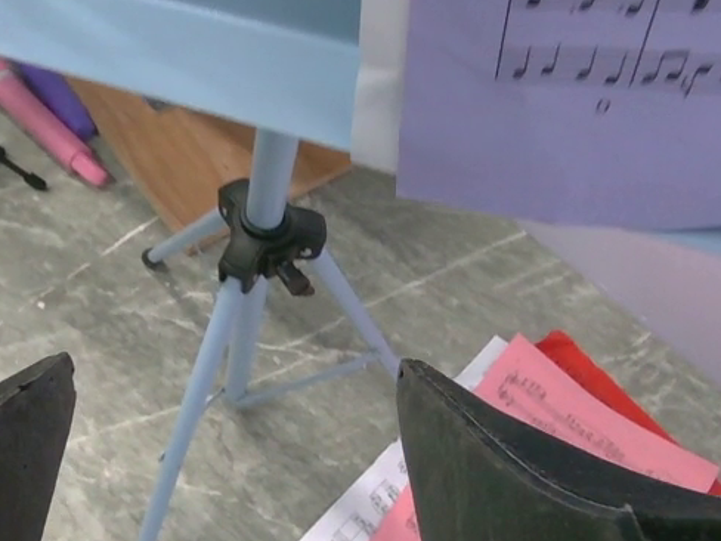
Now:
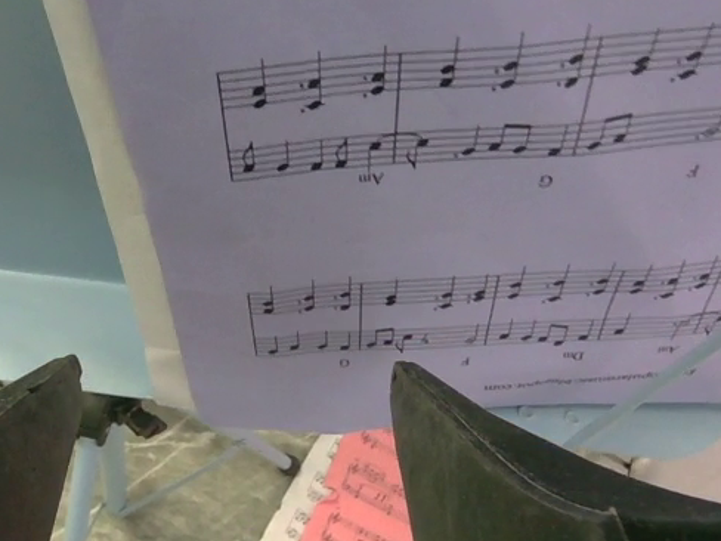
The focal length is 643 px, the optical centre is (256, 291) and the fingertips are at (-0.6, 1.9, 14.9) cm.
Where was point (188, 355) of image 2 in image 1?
[411, 73]
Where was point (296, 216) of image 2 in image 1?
out of view
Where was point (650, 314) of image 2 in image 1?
out of view
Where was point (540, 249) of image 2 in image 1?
out of view
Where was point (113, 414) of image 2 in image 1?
[263, 262]
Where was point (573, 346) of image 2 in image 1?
out of view
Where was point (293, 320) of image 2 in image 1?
[559, 24]
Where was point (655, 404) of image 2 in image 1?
out of view
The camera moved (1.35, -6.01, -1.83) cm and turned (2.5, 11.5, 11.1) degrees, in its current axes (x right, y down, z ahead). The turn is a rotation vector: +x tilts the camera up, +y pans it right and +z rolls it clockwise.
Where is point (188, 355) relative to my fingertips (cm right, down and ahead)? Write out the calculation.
Same point in image 1: (411, 73)
Lens distortion: small
Without the rotation = (411, 73) rotated by (-2.5, -11.5, -11.1) degrees = (238, 95)
Shift in y = 95 - 355 = -260 px
Pixels from centre = 95 - 291 = -196 px
Depth = (focal length * move down - pixels from centre * move ahead) / shift = (643 * (-6.01) - (-196) * (-1.83)) / (-260) = (-3864.43 - 358.68) / (-260) = -4223.11 / (-260) = 16.2 cm
Right of the camera = (x - centre x) * depth / focal length = (188 - 256) * 16.2 / 643 = -1.7 cm
Down from the camera = (y - centre y) * depth / focal length = (355 - 291) * 16.2 / 643 = 1.6 cm
From the fingertips = (right, down, depth) - fingertips = (-1.7, 1.6, 16.2) - (-0.6, 1.9, 14.9) = (-1.1, -0.3, 1.3) cm
Between the fingers? maybe
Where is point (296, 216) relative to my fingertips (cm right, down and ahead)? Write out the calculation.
Same point in image 1: out of view, so can't triangulate
Depth by eye ≈ 13.1 cm
Right of the camera = (x - centre x) * depth / focal length = (296 - 256) * 13.1 / 643 = 0.8 cm
Down from the camera = (y - centre y) * depth / focal length = (216 - 291) * 13.1 / 643 = -1.5 cm
From the fingertips = (right, down, depth) - fingertips = (0.8, -1.5, 13.1) - (-0.6, 1.9, 14.9) = (1.4, -3.4, -1.8) cm
Between the fingers? no
